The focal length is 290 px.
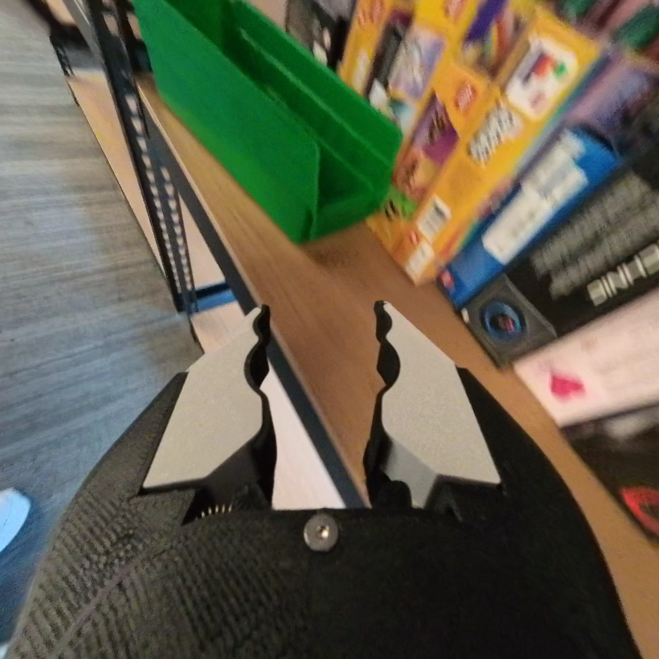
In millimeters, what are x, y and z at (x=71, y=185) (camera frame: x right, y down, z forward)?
(-948, -527, 1055)

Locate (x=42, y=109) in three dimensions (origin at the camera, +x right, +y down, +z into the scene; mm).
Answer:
(-1198, -913, 1199)

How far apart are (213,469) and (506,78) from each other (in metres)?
0.274

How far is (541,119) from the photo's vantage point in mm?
184

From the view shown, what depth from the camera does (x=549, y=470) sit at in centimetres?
6.4

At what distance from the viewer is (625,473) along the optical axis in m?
0.229

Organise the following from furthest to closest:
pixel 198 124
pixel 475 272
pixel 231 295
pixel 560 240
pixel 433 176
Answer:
pixel 231 295 > pixel 198 124 > pixel 475 272 > pixel 433 176 > pixel 560 240

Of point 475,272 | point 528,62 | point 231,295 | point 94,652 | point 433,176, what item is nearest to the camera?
point 94,652

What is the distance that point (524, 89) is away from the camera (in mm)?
187

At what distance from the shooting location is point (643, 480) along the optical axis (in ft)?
0.723

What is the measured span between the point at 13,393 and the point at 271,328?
2.879ft

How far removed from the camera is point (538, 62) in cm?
17.8

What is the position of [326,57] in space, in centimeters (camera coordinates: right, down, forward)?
(-0.4, -33.1, 35.6)

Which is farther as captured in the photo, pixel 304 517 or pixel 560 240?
pixel 560 240

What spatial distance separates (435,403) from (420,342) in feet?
0.099

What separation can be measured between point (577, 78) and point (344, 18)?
29.5cm

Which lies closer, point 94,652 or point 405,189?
point 94,652

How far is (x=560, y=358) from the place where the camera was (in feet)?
0.821

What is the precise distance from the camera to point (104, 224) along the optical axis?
101.3cm

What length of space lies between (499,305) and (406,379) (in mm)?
220

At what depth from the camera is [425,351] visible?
101mm

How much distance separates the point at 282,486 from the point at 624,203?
742 mm
